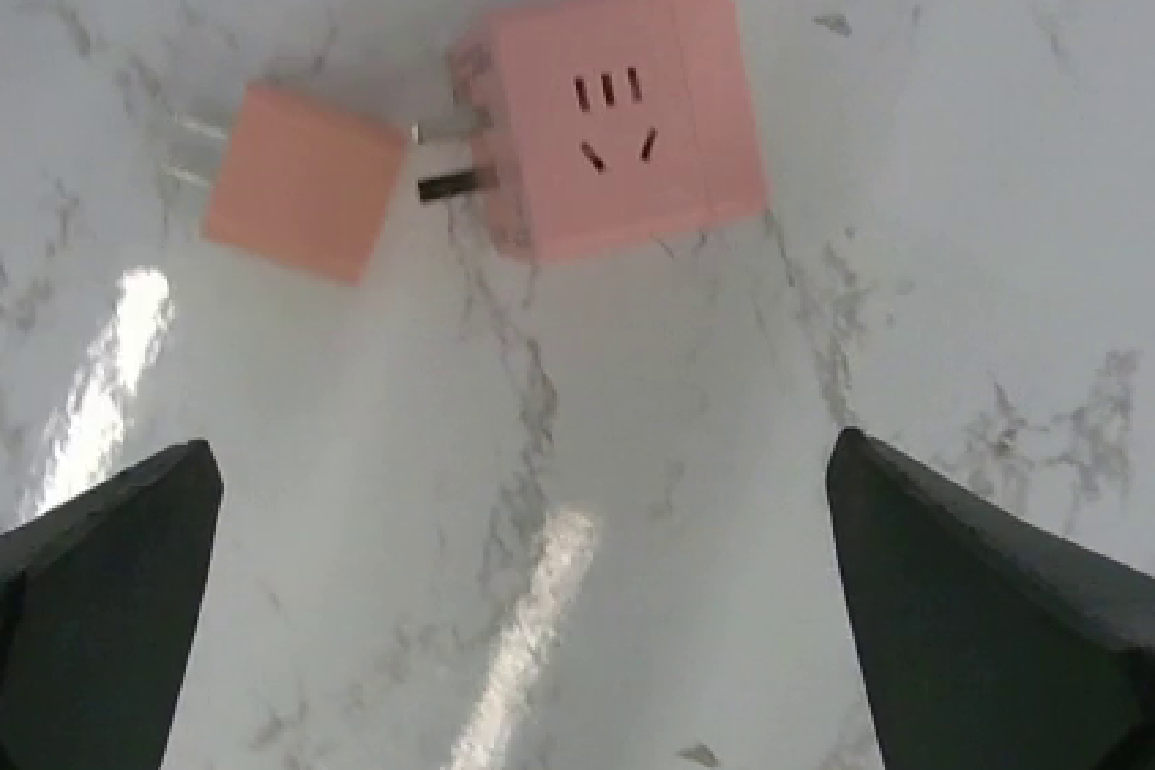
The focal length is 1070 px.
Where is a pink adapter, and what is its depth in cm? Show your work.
Pixel: (610, 96)
Opposite edges: (560, 0), (605, 250)
Apparent size = sqrt((605 - 560)^2 + (250 - 0)^2) = 254 px
Physical size: about 5.8 cm
Distance = focal length * physical size / apparent size = 1070 * 5.8 / 254 = 24.4 cm
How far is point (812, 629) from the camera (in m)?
0.339
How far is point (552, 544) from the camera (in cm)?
31.7
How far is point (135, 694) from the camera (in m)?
0.118
